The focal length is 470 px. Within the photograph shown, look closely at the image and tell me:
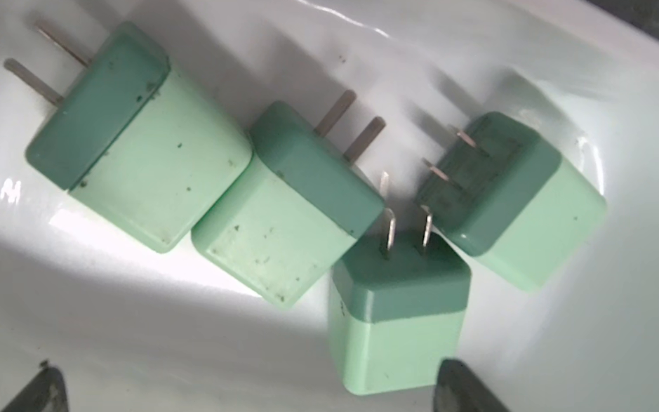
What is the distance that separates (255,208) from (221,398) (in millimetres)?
89

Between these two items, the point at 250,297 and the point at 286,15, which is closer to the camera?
the point at 286,15

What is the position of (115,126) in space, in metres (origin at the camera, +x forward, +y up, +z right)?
(0.107, 0.018, -0.052)

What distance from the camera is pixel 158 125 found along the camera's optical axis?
11.0cm

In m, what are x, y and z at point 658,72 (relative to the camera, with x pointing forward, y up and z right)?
(0.103, 0.025, 0.062)

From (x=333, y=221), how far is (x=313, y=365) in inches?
3.22

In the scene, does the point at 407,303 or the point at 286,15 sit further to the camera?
the point at 407,303

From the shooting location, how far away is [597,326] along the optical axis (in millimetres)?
210

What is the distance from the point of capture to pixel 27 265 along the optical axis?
142 millimetres

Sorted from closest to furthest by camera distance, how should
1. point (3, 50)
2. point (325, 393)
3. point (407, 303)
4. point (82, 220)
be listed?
1. point (3, 50)
2. point (82, 220)
3. point (407, 303)
4. point (325, 393)

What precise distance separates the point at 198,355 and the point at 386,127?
0.343 feet

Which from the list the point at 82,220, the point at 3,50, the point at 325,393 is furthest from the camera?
the point at 325,393

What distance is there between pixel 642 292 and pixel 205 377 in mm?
163

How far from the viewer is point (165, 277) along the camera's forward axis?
0.527 ft

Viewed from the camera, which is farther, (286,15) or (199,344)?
(199,344)

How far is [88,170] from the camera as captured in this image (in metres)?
0.11

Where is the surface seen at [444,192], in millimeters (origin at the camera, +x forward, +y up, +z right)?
(167, 5, 36)

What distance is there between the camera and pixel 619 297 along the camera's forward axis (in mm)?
207

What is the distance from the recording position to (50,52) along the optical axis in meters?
0.12

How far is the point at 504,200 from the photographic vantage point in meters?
0.16

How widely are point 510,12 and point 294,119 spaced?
60 mm

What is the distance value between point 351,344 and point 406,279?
0.03 m

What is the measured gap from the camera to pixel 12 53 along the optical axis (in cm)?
11.5
